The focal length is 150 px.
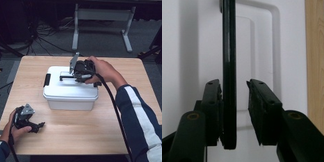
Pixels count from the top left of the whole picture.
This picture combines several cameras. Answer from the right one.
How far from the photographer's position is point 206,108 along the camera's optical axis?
7.6 cm

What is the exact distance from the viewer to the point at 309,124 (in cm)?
7.0

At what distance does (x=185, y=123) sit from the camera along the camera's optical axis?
2.55 inches

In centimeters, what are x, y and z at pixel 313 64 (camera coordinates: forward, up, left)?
(37.6, 3.9, -16.2)

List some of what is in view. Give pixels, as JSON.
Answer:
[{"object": "handle", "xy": [229, 50]}]

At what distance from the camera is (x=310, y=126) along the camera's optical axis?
0.227 feet

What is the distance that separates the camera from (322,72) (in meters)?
0.388

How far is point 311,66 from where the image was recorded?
0.373 m

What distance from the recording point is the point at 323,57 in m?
0.391

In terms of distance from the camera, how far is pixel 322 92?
38.5 cm

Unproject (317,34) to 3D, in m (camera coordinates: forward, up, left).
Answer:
(0.385, 0.110, -0.174)
